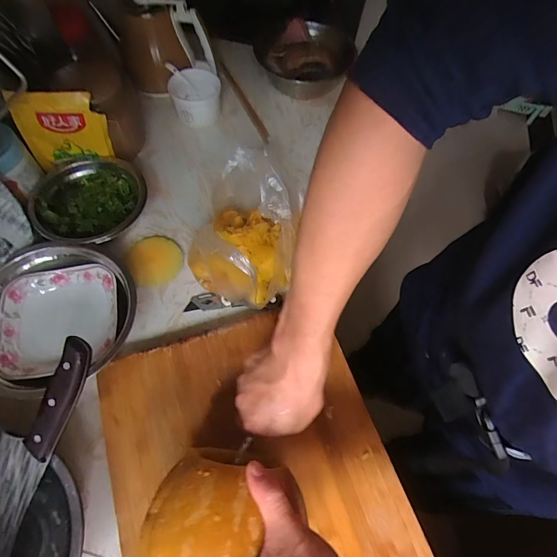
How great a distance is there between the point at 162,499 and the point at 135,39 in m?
0.757

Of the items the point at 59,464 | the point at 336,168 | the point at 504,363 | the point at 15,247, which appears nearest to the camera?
the point at 336,168

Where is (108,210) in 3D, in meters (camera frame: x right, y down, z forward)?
(-0.263, -0.105, 0.561)

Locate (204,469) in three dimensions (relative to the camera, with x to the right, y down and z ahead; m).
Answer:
(-0.064, 0.164, 0.312)

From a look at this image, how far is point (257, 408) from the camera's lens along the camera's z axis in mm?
357

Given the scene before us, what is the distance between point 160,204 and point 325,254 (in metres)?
0.440

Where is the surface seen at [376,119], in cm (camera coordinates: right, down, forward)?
(6.1, -9.9, 22.6)

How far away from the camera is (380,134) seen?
22.8 centimetres

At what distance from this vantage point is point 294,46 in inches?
28.16

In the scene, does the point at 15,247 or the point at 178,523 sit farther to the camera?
the point at 15,247

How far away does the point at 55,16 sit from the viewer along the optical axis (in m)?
0.550

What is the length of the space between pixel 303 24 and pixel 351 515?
854 millimetres

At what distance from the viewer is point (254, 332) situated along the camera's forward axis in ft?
1.664

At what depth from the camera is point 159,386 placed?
460mm

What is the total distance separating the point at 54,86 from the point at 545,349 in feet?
2.260

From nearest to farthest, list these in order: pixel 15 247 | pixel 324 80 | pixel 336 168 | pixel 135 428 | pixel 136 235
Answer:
pixel 336 168 < pixel 135 428 < pixel 15 247 < pixel 136 235 < pixel 324 80

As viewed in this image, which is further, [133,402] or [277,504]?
[133,402]

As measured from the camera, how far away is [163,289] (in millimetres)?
553

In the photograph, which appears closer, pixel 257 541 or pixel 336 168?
pixel 336 168

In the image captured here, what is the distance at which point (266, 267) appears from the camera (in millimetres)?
529

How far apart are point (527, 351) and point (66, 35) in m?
0.734

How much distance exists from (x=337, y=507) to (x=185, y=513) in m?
0.211

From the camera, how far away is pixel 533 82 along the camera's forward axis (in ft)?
0.605
